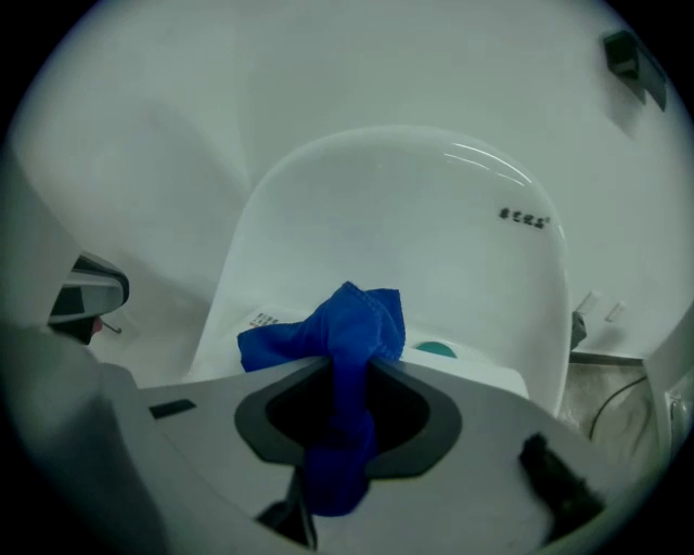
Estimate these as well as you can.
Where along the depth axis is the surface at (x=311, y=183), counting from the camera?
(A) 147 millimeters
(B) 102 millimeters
A
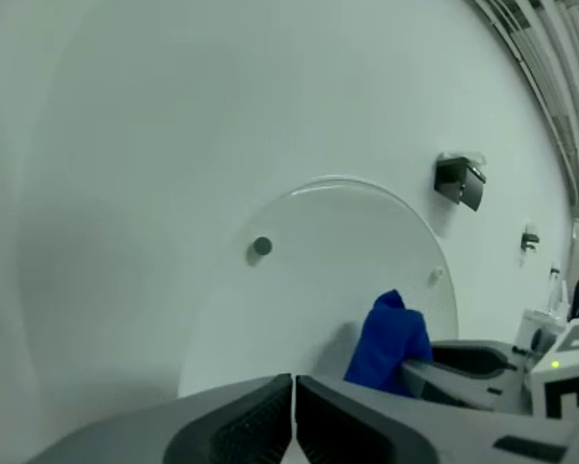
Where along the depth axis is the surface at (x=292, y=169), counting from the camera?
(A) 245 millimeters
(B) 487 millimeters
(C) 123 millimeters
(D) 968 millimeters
B
